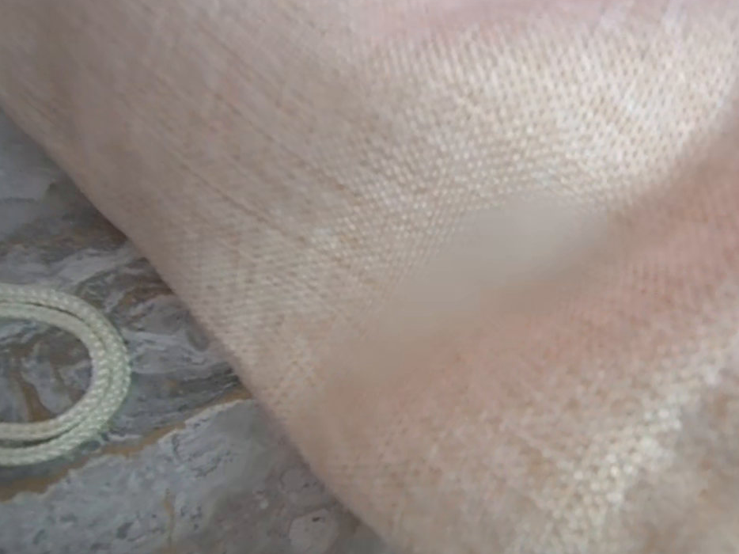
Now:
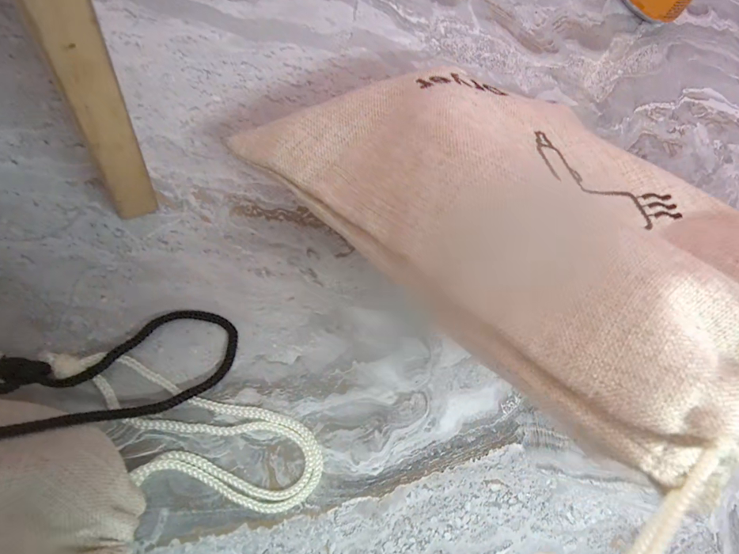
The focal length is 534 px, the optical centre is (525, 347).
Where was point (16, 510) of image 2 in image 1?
out of view
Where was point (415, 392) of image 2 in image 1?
hidden
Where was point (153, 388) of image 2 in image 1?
out of view
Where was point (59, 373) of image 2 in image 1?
out of view
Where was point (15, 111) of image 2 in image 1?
out of view
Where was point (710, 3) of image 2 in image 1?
out of view
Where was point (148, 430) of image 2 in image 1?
out of view
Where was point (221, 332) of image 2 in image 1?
out of view
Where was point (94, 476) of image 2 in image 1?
out of view
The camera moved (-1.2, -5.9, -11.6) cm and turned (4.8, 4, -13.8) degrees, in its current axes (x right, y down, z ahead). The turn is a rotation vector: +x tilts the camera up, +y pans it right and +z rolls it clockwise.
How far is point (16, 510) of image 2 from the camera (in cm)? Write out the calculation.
In image 1: out of view, so can't triangulate
Estimated depth ≈ 15.0 cm
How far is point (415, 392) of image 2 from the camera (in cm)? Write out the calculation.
In image 1: hidden, so can't triangulate
Estimated depth ≈ 26.3 cm
